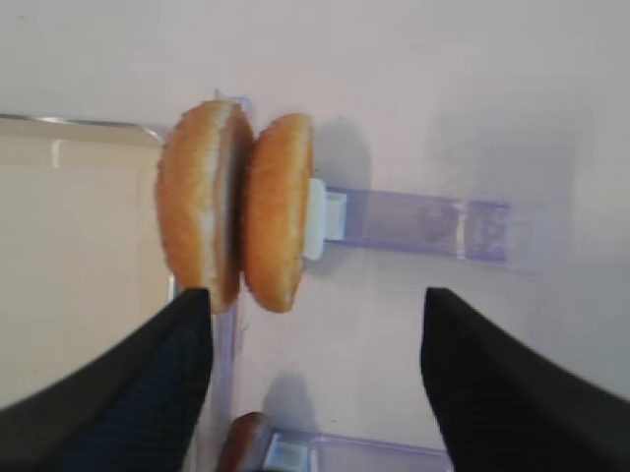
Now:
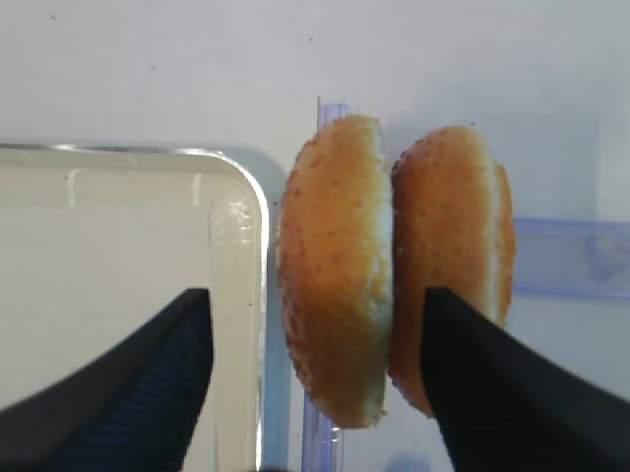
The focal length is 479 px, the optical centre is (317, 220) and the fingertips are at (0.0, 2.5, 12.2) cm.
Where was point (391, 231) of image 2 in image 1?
[217, 170]
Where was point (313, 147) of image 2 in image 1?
[182, 117]
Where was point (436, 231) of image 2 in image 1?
[262, 177]
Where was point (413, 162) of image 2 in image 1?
[260, 135]
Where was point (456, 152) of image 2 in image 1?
[284, 128]
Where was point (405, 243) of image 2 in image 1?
[245, 187]
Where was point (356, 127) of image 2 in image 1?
[211, 106]
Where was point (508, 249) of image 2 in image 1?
[304, 189]
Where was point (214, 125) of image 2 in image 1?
[148, 107]
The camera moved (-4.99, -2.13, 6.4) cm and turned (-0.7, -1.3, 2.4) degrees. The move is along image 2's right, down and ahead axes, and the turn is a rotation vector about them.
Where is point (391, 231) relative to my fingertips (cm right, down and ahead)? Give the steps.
Same point in image 1: (217, 170)
Lens distortion: small
With the camera's turn undone = (217, 170) rotated by (0.7, 1.3, -2.4) degrees = (226, 168)
Disparity in x = 226 - 391 = -165 px
Pixels from centre = 226 - 317 = -91 px
Depth = (focal length * move right - pixels from centre * move ahead) / disparity = (479 * (-4.99) - (-91) * 6.4) / (-165) = (-2390.21 - (-582.4)) / (-165) = -1807.81 / (-165) = 11.0 cm
Right of the camera = (x - centre x) * depth / focal length = (391 - 317) * 11.0 / 479 = 1.7 cm
Down from the camera = (y - centre y) * depth / focal length = (231 - 220) * 11.0 / 479 = 0.3 cm
From the fingertips = (right, down, depth) - fingertips = (1.7, 0.3, 11.0) - (0.0, 2.5, 12.2) = (1.7, -2.2, -1.2) cm
Would closing now pinch that exact spot? no
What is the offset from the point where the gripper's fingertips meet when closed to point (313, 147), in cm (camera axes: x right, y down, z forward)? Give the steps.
Same point in image 1: (182, 117)
Lens distortion: small
With the camera's turn undone = (182, 117) rotated by (0.7, 1.3, -2.4) degrees = (189, 117)
Disparity in x = 189 - 313 = -124 px
Pixels from centre = 189 - 317 = -128 px
Depth = (focal length * move right - pixels from centre * move ahead) / disparity = (479 * (-4.99) - (-128) * 6.4) / (-124) = (-2390.21 - (-819.2)) / (-124) = -1571.01 / (-124) = 12.7 cm
Right of the camera = (x - centre x) * depth / focal length = (313 - 317) * 12.7 / 479 = -0.1 cm
Down from the camera = (y - centre y) * depth / focal length = (147 - 220) * 12.7 / 479 = -1.9 cm
From the fingertips = (right, down, depth) - fingertips = (-0.1, -1.9, 12.7) - (0.0, 2.5, 12.2) = (-0.1, -4.4, 0.5) cm
Would closing now pinch that exact spot? no
